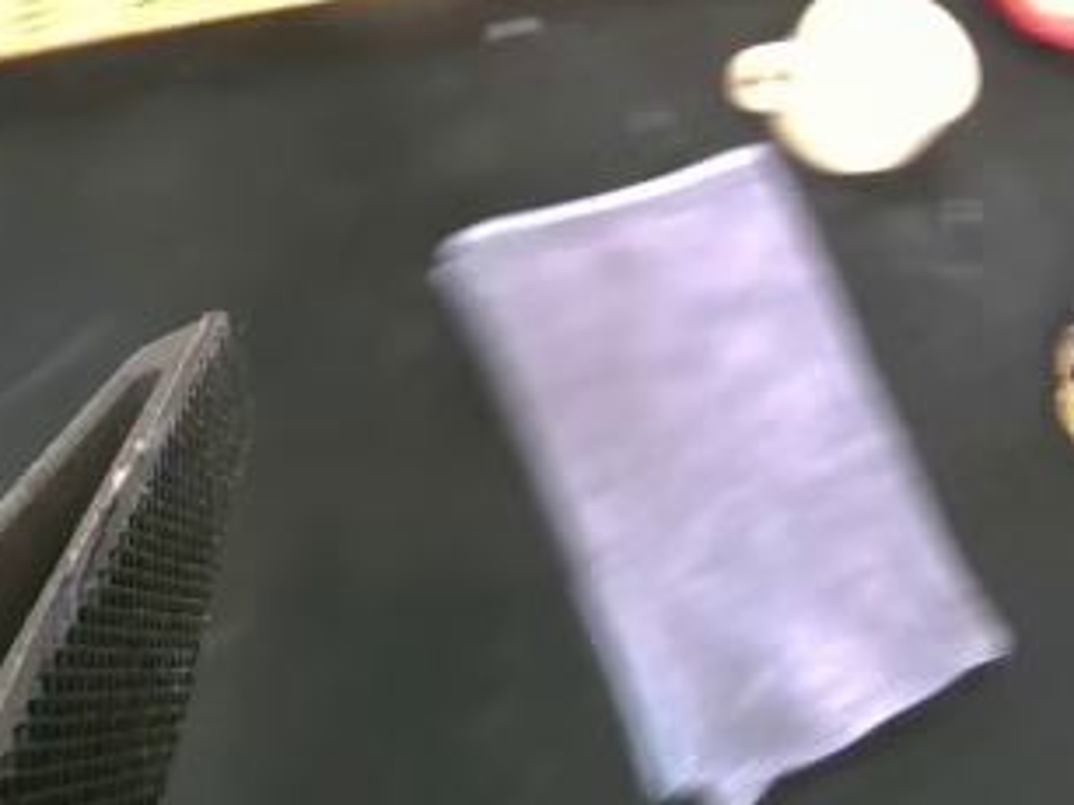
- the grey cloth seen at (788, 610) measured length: 17.7 cm.
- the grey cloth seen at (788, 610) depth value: 32.5 cm.
